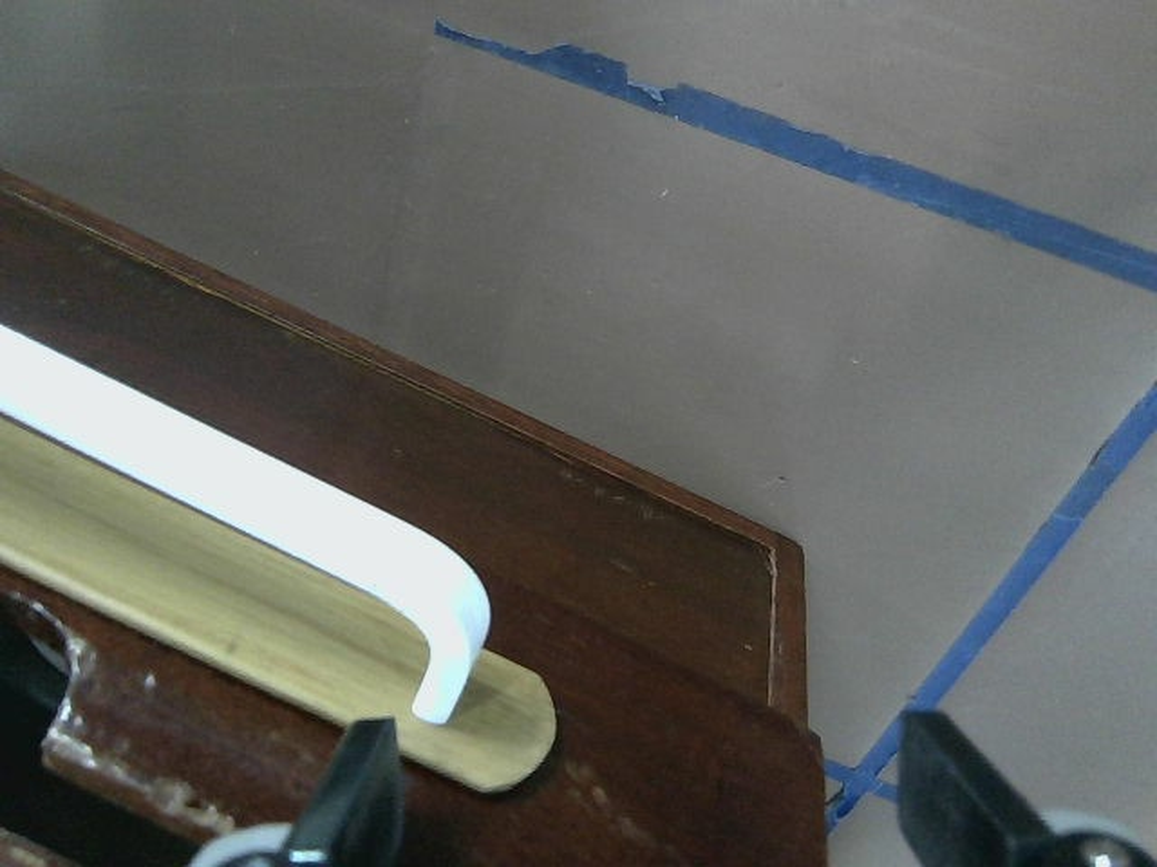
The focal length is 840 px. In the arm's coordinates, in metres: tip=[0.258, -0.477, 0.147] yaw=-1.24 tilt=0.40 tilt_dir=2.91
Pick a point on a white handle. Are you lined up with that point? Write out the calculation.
White handle: pixel (49, 392)
Spot straight below the gripper: (711, 411)
Error right in the picture ≈ -0.108 m
Error up in the picture ≈ 0.064 m
Picture right, in the arm's axes = (cos(yaw), sin(yaw)) = (cos(-1.24), sin(-1.24)) = (0.325, -0.946)
Picture up, in the arm's axes = (-sin(yaw), cos(yaw)) = (0.946, 0.325)
Move = error right * picture right + error up * picture up = -0.108 * (0.325, -0.946) + 0.064 * (0.946, 0.325) = (0.025, 0.123) m
New position = tip + move = (0.258, -0.477) + (0.025, 0.123) = (0.283, -0.354) m
Distance to move = sqrt(0.025^2 + 0.123^2) = 0.126 m
Lined up (within 0.02 m)? 0.126 >= 0.02, so no
